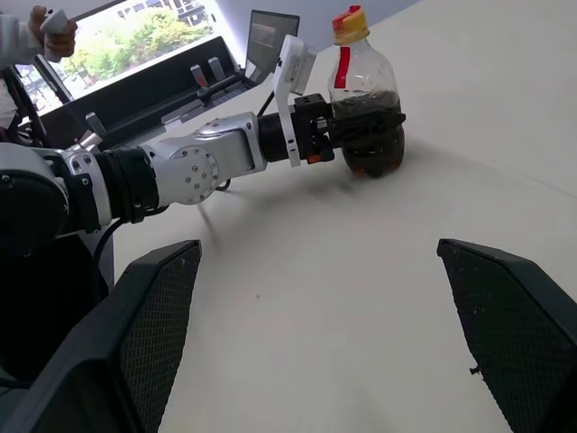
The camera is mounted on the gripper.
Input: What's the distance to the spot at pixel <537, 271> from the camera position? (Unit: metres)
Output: It's 0.072 metres away.
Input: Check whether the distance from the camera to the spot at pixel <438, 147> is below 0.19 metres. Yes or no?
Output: no
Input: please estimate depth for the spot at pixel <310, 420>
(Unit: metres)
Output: Its depth is about 0.215 metres.
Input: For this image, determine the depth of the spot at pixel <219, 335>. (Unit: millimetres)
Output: The camera is 288 millimetres from the spot at pixel <219, 335>.
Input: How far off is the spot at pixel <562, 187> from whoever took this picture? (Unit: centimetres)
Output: Looks like 28.7 centimetres.
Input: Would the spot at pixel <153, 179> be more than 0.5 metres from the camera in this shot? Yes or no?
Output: no
